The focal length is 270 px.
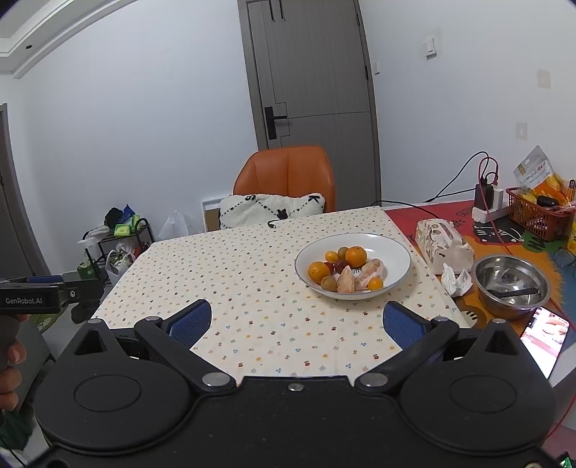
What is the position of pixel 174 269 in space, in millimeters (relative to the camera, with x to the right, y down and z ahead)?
(-289, 75, 592)

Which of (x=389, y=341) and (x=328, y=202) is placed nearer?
(x=389, y=341)

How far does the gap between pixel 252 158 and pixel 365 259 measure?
902 millimetres

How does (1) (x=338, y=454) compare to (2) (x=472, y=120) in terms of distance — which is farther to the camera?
(2) (x=472, y=120)

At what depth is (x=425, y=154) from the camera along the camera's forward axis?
48.80 inches

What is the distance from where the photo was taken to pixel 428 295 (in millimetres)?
387

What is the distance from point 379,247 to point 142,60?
6.855 feet

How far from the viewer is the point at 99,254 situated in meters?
1.943

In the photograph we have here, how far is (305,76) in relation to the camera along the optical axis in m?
1.629

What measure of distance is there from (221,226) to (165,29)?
1.634 m

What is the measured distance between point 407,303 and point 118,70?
232.6cm

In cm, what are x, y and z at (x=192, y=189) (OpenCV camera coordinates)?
(-77.4, -35.8, 189.1)

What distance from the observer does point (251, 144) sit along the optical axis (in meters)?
1.808

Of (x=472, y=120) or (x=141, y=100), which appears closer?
(x=472, y=120)

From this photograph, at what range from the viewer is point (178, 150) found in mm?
1759

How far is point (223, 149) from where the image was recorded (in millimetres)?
1799

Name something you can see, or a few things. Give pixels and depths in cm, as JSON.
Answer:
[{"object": "white oval fruit bowl", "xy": [392, 248], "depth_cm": 48.1}, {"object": "dotted tablecloth", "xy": [252, 288], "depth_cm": 48.5}]

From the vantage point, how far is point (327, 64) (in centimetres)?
159.7
